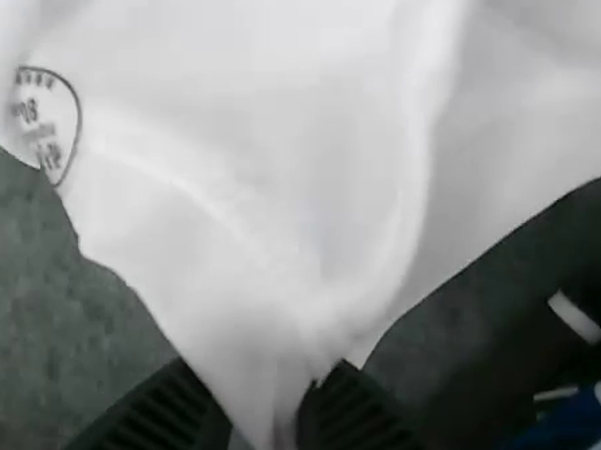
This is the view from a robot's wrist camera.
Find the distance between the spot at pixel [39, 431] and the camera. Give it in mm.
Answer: 186 mm.
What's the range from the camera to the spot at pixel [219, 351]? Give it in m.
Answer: 0.120 m.
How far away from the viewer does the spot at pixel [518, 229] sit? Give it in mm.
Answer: 160 mm.
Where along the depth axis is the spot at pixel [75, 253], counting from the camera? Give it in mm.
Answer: 163 mm.
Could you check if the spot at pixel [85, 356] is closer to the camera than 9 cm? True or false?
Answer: False.
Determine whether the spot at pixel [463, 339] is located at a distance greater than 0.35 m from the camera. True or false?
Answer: False.
